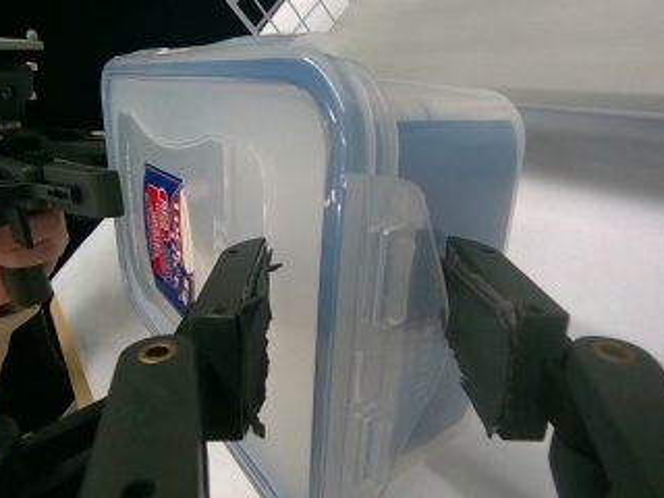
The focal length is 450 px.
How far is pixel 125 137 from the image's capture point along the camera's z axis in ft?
0.75

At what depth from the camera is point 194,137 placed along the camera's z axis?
16.9 cm

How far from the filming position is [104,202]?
0.21 m

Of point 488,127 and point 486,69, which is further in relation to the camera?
point 486,69

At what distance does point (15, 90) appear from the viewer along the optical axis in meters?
0.25

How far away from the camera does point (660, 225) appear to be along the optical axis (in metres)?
0.17

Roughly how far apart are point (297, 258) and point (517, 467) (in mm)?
116

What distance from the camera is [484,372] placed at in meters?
0.08

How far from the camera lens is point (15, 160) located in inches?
8.79

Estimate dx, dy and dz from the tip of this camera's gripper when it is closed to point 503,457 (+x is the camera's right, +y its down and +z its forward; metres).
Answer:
(0.055, 0.065, 0.048)

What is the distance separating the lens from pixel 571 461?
0.07 metres

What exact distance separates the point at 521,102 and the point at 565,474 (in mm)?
207

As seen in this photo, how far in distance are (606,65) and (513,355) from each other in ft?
0.63

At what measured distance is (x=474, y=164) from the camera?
0.334 ft

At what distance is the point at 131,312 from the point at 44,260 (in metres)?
0.10

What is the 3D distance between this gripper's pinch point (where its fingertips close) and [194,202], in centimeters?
9.3

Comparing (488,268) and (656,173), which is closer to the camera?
(488,268)

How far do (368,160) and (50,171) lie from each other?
194mm

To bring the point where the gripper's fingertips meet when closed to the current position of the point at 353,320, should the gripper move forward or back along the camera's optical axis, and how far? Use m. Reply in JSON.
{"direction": "back", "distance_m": 0.027}

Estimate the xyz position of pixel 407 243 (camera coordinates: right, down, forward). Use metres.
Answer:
(0.015, -0.001, 0.088)

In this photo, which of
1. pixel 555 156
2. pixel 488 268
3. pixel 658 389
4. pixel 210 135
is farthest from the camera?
pixel 555 156

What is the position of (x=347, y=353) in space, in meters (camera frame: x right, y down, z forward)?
(0.003, 0.020, 0.088)

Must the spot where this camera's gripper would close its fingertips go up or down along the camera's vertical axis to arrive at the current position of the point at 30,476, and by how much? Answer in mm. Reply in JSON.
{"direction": "down", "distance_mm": 20}

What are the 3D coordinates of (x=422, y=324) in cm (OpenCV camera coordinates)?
(1.9, 1.6, 9.6)

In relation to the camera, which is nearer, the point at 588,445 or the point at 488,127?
the point at 588,445

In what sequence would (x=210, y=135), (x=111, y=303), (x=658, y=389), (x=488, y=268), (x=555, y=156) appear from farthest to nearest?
1. (x=111, y=303)
2. (x=555, y=156)
3. (x=210, y=135)
4. (x=488, y=268)
5. (x=658, y=389)

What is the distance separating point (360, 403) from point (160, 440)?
52 millimetres
